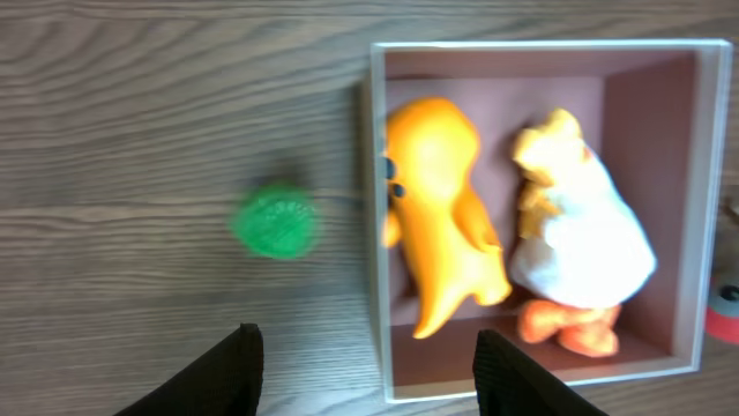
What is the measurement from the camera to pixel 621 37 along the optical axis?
28.4 cm

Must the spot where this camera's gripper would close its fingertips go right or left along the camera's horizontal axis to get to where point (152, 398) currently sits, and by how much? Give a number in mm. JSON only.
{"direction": "left", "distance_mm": 34}

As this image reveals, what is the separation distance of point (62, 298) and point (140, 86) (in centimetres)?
16.3

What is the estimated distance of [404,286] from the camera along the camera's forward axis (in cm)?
29.2

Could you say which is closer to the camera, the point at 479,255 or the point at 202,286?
the point at 479,255

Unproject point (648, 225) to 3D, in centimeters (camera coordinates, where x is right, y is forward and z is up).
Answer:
(18.5, 24.8, -1.1)

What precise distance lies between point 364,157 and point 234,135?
0.09 metres

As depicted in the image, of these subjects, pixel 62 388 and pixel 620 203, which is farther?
pixel 62 388

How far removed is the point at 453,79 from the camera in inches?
10.76

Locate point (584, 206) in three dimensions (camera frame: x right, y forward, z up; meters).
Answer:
(0.135, 0.236, 0.002)

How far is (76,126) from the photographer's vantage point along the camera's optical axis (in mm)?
253

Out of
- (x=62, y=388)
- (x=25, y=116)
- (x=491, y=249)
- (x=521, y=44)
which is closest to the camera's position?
(x=521, y=44)

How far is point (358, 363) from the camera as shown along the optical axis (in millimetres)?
299

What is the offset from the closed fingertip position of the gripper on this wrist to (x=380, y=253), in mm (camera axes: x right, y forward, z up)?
(6, 102, 10)

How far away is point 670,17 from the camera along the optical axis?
28.6 cm

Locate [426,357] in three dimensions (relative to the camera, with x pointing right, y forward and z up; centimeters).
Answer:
(3.7, 25.0, -9.9)

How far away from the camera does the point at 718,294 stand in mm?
280

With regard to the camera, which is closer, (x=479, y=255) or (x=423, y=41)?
(x=479, y=255)

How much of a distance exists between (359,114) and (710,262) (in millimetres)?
325

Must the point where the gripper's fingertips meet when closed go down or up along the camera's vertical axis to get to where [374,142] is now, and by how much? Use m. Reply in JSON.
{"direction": "up", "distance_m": 0.067}

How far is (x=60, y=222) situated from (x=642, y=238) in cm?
39.0

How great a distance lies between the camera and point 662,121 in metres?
0.23

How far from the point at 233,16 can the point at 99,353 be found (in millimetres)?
262

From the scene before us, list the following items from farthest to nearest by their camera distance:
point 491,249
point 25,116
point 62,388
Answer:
point 62,388
point 25,116
point 491,249

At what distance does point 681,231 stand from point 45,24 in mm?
422

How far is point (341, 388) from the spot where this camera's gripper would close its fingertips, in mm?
234

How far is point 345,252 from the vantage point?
0.28m
